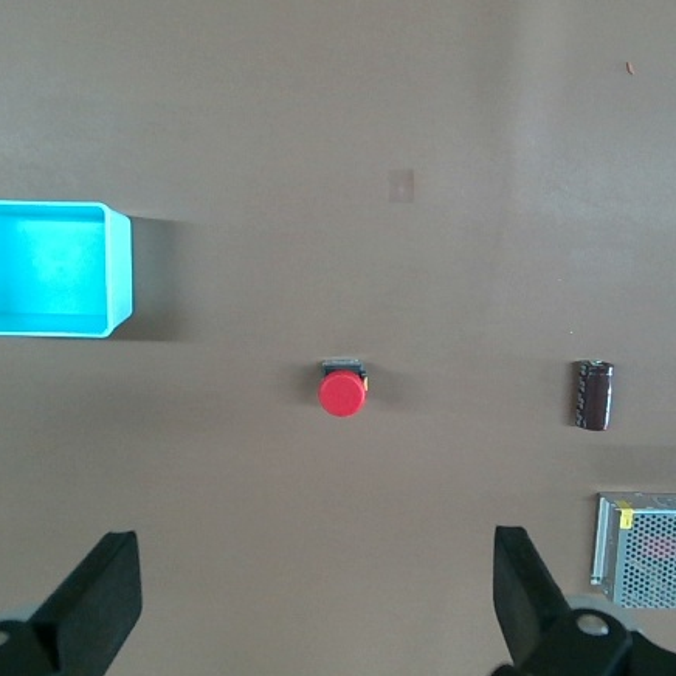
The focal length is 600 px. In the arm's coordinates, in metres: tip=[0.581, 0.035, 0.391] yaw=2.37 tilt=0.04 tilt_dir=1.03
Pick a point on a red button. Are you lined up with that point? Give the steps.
Red button: at (341, 388)
Spot straight below the gripper: (343, 327)
Offset right in the picture ≈ -0.001 m
Offset up in the picture ≈ -0.038 m
Picture right, in the arm's axes = (cos(yaw), sin(yaw)) = (cos(2.37), sin(2.37)) = (-0.717, 0.697)
Picture up, in the arm's axes = (-sin(yaw), cos(yaw)) = (-0.697, -0.717)
Move = offset right × picture right + offset up × picture up = -0.001 × (-0.717, 0.697) + (-0.038) × (-0.697, -0.717) = (0.027, 0.027) m
Goal = tip + move = (0.581, 0.035) + (0.027, 0.027) = (0.608, 0.062) m
Distance to move = √(0.027² + 0.027²) = 0.038 m
Lined up (within 0.02 m)? 0.038 ≥ 0.02, so no
